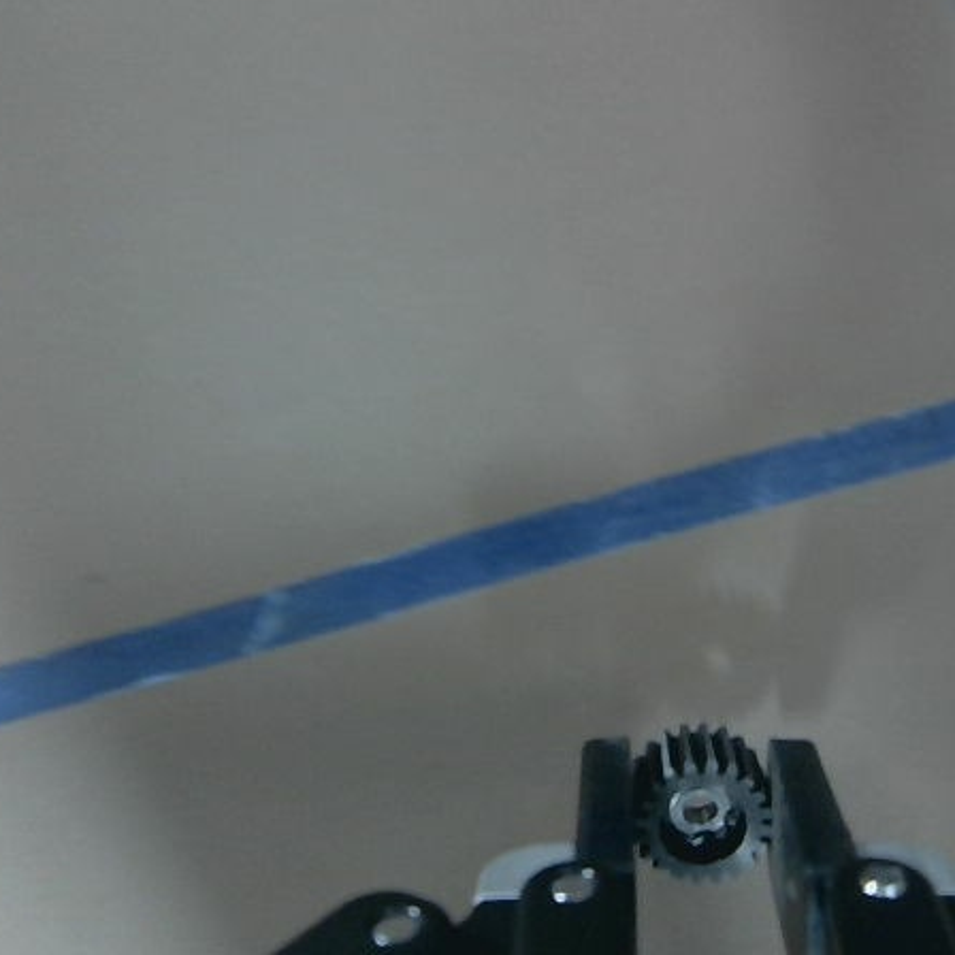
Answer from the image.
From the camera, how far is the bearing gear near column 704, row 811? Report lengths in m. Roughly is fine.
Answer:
0.14 m
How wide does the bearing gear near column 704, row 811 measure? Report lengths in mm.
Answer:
19 mm
